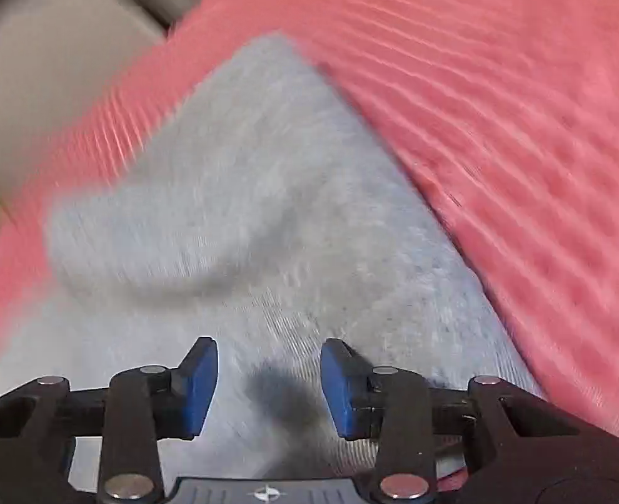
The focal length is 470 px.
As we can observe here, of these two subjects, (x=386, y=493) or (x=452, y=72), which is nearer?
(x=386, y=493)

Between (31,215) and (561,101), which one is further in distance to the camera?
(31,215)

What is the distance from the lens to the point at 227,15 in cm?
47.2

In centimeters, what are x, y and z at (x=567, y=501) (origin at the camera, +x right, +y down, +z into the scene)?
(3.8, 3.5, 5.2)

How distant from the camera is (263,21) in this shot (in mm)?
406

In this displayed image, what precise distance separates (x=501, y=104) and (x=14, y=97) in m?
1.969

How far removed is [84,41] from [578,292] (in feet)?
6.375

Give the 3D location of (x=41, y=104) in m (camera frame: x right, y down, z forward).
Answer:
(-1.104, -0.615, 1.633)

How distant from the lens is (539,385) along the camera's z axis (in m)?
0.133

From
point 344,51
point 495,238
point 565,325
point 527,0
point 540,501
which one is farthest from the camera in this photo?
point 344,51

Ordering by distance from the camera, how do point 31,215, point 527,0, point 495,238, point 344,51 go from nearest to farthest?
point 495,238 < point 527,0 < point 344,51 < point 31,215

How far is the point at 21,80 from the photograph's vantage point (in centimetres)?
154.0

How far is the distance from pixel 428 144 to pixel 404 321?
9.9cm

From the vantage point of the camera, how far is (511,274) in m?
0.162

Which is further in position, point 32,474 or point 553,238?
point 553,238

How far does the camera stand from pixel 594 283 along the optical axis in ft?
0.456

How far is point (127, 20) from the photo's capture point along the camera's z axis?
160.1 centimetres

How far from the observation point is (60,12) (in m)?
1.460

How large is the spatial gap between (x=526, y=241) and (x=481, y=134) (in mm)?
59

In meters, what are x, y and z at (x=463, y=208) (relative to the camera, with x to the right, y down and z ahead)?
(0.065, -0.018, 0.187)

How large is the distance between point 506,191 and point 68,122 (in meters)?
1.968

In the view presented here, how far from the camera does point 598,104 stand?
16.6cm
